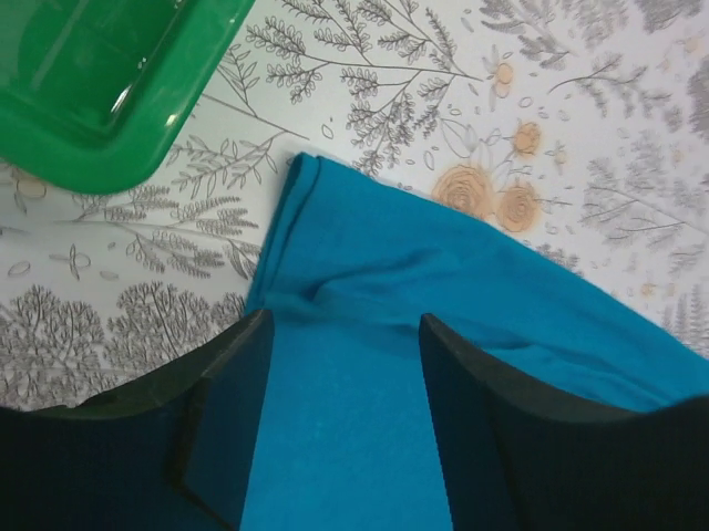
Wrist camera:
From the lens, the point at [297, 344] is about 205mm away.
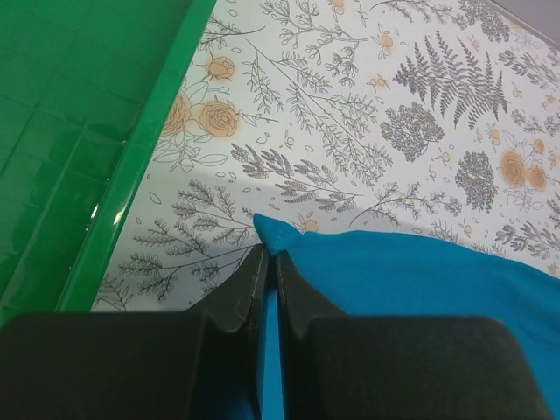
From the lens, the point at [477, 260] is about 293mm away.
